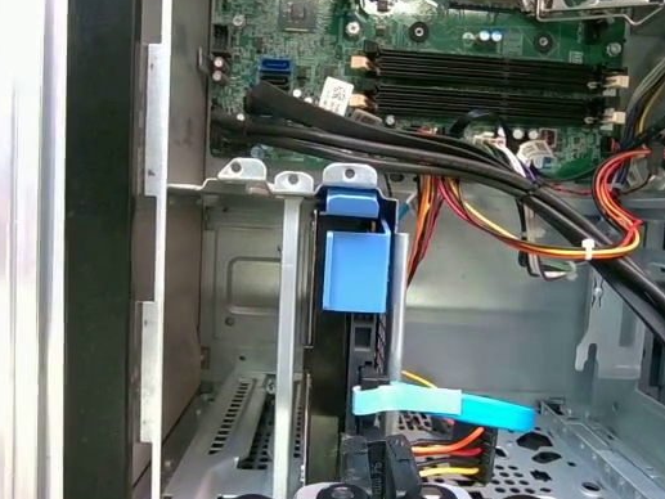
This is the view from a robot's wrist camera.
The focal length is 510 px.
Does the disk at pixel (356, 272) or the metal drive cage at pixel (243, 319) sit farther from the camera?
The metal drive cage.
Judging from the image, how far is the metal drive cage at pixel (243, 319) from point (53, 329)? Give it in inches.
7.0 inches.
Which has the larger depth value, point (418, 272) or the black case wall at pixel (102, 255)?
Point (418, 272).
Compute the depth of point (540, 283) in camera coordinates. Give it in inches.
13.0 inches.
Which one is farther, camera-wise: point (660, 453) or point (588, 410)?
Point (588, 410).
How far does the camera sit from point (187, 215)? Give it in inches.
10.8 inches.
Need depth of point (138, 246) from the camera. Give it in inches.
6.0 inches.
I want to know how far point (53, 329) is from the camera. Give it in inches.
5.9 inches.
